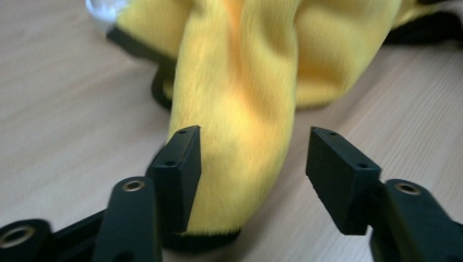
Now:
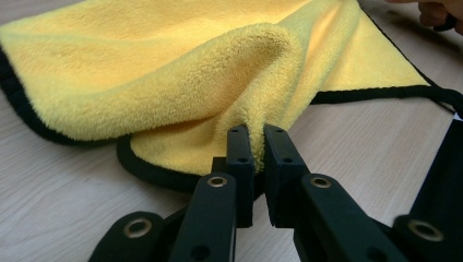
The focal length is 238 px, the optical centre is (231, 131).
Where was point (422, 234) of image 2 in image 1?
on the gripper
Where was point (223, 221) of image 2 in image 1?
on the gripper
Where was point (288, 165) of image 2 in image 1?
on the gripper
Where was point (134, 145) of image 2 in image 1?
hidden
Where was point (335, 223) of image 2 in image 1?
on the gripper
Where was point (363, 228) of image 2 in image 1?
on the gripper
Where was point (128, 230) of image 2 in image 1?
on the gripper
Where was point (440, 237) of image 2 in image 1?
on the gripper
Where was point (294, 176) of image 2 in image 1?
on the gripper
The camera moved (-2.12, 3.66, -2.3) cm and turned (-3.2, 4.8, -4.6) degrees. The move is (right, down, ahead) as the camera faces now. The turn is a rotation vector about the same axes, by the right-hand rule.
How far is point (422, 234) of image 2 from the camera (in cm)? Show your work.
Match in image 1: it moves with the camera, so can't triangulate
Depth ~ 5.6 cm
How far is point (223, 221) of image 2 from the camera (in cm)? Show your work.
Match in image 1: it moves with the camera, so can't triangulate
Depth ~ 5.6 cm
